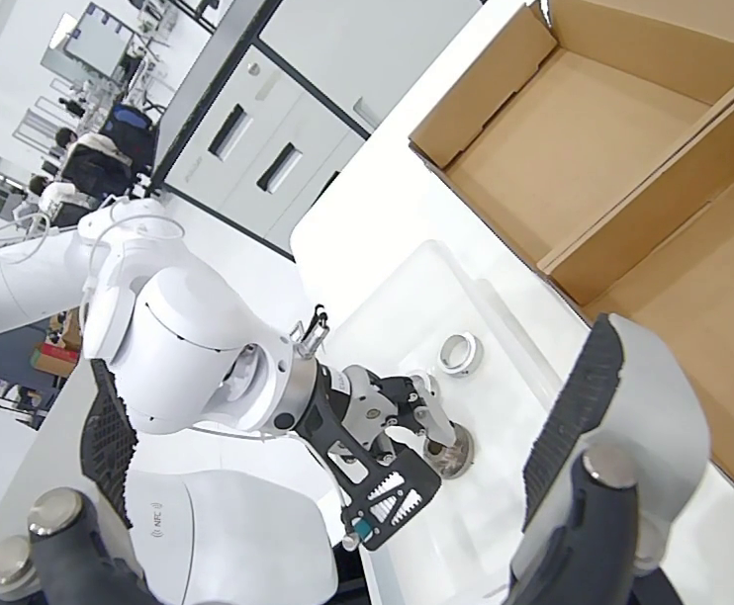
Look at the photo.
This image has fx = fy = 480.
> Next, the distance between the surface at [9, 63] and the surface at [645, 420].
6922 millimetres
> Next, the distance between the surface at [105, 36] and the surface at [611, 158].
5920 millimetres
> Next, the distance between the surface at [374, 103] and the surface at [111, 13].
5258 millimetres
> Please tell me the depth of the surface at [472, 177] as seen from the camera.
612 millimetres
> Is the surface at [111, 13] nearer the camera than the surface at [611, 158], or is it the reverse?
The surface at [611, 158]
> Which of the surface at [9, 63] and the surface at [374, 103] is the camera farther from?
The surface at [9, 63]
